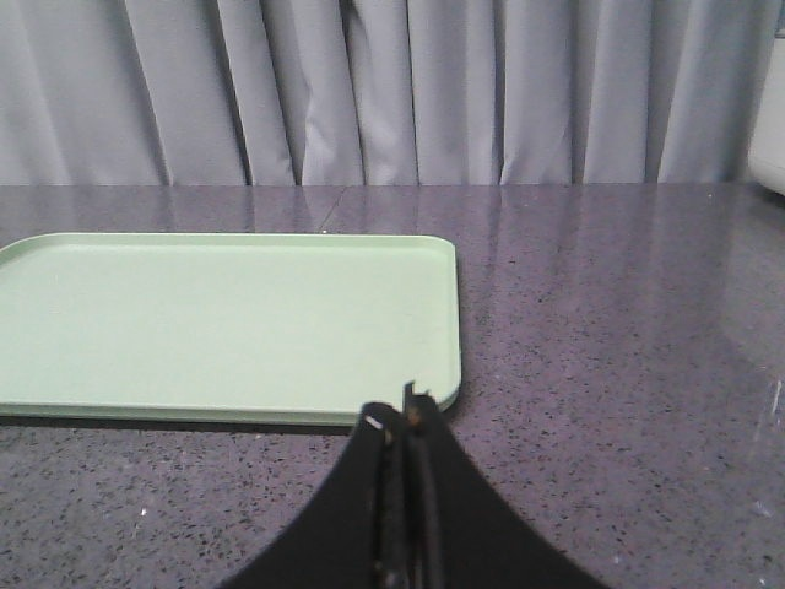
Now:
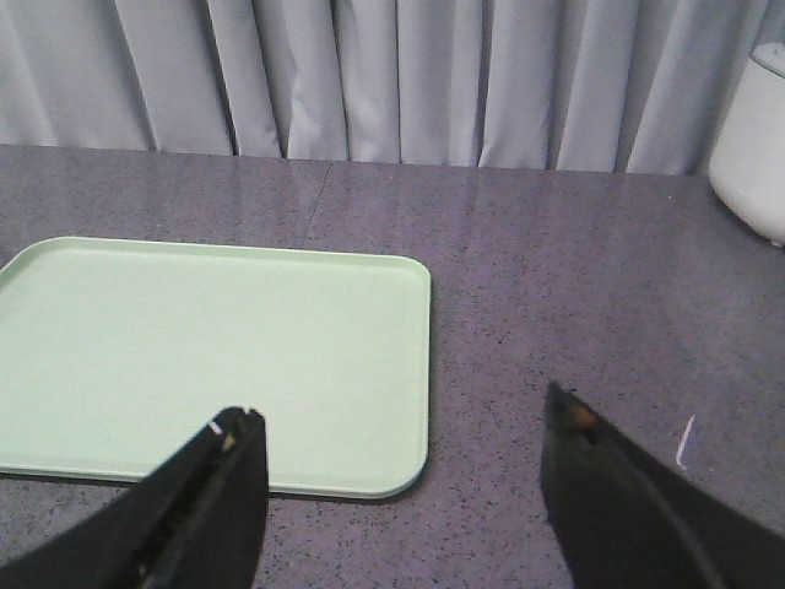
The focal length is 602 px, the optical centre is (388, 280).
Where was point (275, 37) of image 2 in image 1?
[289, 63]
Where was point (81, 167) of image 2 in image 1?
[91, 196]
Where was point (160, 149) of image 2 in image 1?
[172, 182]
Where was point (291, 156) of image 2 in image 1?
[305, 183]
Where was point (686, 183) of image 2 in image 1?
[725, 186]
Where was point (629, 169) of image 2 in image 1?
[661, 179]
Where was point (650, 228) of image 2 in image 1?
[695, 217]
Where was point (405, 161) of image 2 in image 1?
[423, 182]
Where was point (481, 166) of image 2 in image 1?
[503, 182]
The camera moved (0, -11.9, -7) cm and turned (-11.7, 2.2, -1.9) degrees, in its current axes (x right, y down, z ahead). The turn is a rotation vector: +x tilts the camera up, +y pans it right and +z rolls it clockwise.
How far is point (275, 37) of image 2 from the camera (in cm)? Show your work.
Same point in image 1: (289, 63)
Lens distortion: small
Without the rotation = (289, 63) rotated by (11.7, -2.2, 1.9) degrees = (264, -96)
Parallax in y = -96 - 37 = -133 px
Pixels from centre = -96 - 280 = -376 px
Depth = (focal length × move down - pixels from centre × move ahead) / parallax = (602 × (-11.9) - (-376) × (-7)) / (-133) = (-7163.8 - 2632) / (-133) = -9795.8 / (-133) = 73.7 cm
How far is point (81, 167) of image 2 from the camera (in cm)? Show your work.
Same point in image 1: (91, 196)
Lens distortion: small
Without the rotation = (91, 196) rotated by (11.7, -2.2, 1.9) degrees = (50, 51)
Parallax in y = 51 - 167 = -116 px
Pixels from centre = 51 - 280 = -229 px
Depth = (focal length × move down - pixels from centre × move ahead) / parallax = (602 × (-11.9) - (-229) × (-7)) / (-116) = (-7163.8 - 1603) / (-116) = -8766.8 / (-116) = 75.6 cm
